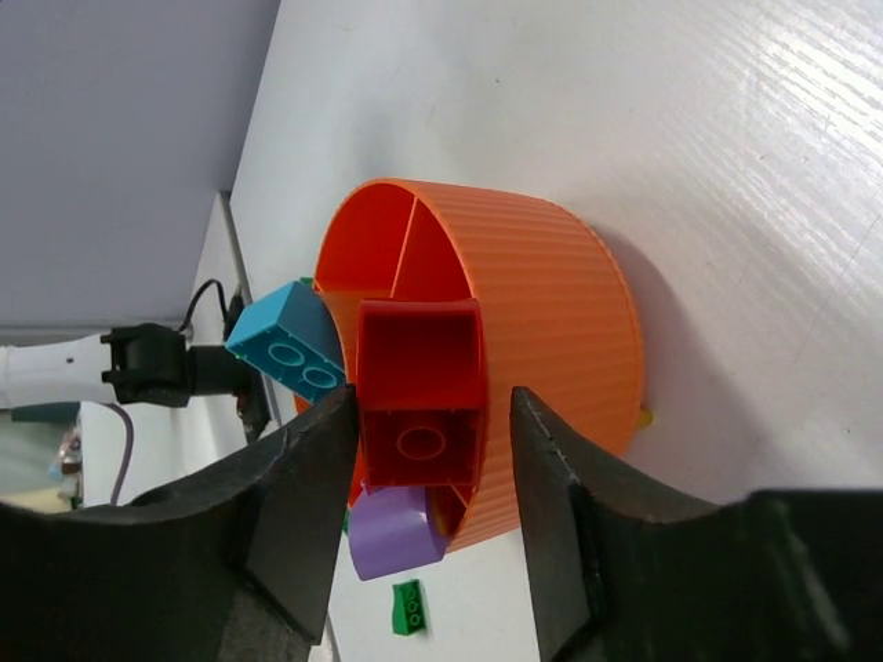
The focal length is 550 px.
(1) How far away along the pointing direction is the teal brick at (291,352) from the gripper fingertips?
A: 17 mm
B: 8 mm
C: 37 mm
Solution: C: 37 mm
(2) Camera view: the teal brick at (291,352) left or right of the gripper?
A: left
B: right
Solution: A: left
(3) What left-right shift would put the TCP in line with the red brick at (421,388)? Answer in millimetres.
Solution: left 3 mm
